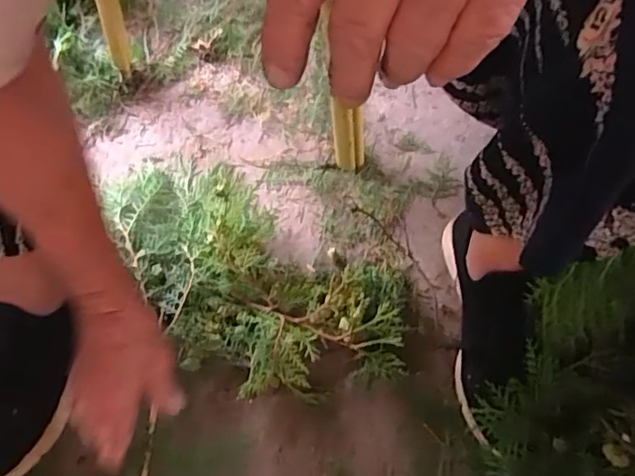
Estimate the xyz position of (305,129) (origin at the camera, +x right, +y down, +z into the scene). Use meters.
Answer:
(-0.015, -0.130, 0.662)

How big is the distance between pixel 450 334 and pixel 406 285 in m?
0.064

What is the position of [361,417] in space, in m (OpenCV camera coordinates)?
(0.041, 0.168, 0.519)

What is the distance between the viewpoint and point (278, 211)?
61.1cm

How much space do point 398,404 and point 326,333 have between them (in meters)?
0.093

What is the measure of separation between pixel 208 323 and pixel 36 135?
270 millimetres

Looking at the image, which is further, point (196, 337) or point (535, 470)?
point (196, 337)

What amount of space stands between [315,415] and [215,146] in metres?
0.329

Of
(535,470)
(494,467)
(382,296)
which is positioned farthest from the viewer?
(382,296)

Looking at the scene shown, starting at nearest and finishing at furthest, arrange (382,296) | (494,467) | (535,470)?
(535,470), (494,467), (382,296)

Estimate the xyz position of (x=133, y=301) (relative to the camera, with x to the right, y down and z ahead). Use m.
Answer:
(-0.128, 0.044, 0.374)

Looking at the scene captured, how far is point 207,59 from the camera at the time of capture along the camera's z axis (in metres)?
0.708

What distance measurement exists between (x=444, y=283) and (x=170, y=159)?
34.2 centimetres

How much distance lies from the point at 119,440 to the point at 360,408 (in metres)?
0.223

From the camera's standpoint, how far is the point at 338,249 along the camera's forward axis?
592mm

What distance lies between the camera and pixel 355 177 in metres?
0.626

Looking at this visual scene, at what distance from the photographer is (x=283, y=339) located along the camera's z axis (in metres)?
0.520

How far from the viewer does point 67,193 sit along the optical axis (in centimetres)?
33.0

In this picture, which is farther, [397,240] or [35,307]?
[397,240]

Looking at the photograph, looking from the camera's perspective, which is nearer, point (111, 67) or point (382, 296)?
point (382, 296)

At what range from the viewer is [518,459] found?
0.452m

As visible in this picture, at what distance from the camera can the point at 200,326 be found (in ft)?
1.741

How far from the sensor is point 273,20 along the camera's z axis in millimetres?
193
